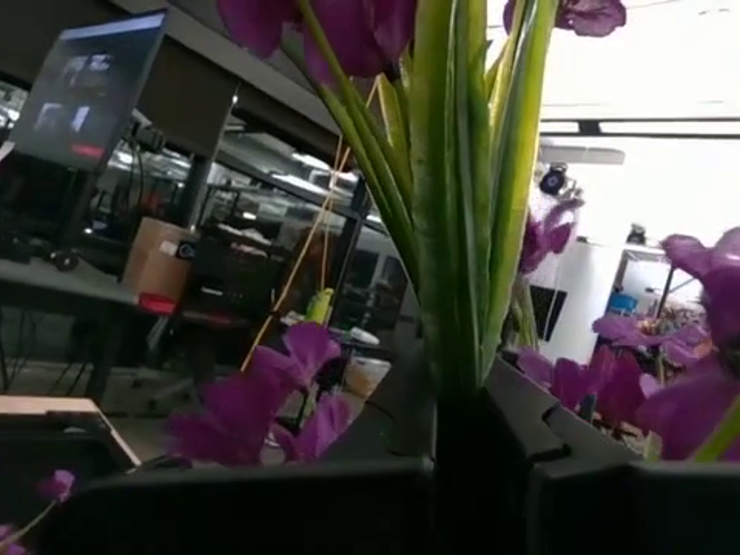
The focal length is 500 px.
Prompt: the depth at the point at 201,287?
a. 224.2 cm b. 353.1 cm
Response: a

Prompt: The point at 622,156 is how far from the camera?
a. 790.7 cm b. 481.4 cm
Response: b

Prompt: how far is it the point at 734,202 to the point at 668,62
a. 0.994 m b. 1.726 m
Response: b

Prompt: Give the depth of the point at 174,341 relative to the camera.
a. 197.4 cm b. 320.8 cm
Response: b

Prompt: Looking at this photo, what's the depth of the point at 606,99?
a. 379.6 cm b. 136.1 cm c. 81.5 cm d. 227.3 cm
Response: a

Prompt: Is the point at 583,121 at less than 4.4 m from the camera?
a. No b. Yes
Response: b

